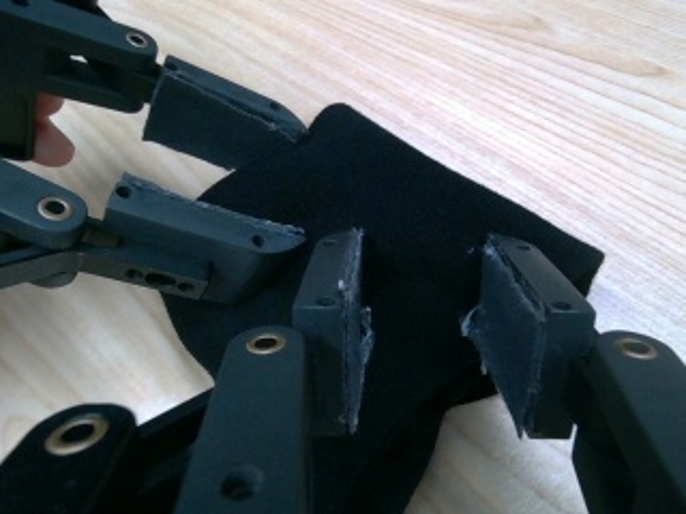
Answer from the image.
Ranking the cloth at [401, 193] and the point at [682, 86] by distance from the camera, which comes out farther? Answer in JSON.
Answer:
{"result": "point at [682, 86]"}
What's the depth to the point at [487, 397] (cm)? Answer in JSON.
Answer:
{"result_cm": 10.4}
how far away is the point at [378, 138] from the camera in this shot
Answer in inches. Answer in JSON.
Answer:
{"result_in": 5.0}
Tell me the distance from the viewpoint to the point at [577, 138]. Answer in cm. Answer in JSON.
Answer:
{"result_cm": 14.8}
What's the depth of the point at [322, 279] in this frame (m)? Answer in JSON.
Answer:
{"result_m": 0.079}
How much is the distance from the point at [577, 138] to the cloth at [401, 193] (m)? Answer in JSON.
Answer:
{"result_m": 0.075}
